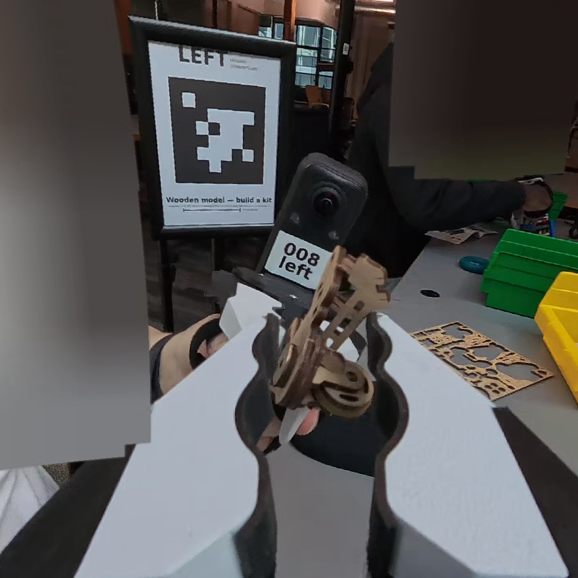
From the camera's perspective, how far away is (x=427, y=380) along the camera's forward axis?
0.319 feet

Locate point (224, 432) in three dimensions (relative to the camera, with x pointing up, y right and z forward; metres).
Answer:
(-0.029, -0.012, 0.086)

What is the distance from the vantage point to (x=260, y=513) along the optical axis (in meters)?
0.07

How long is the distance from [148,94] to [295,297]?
1.907ft

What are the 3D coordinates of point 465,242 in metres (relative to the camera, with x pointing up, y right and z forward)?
(0.109, 0.466, 1.166)

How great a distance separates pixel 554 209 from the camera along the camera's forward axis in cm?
145.8

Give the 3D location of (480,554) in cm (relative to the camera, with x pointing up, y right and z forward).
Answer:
(-3.9, 2.8, 5.8)

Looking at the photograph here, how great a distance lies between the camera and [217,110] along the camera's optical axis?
774 mm

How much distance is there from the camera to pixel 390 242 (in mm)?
1156

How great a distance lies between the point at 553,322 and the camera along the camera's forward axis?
22.40 inches

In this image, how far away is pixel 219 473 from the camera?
7.6 cm

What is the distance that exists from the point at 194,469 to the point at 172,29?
0.76 meters

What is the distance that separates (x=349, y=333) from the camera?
14.6 cm

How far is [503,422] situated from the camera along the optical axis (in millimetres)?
84
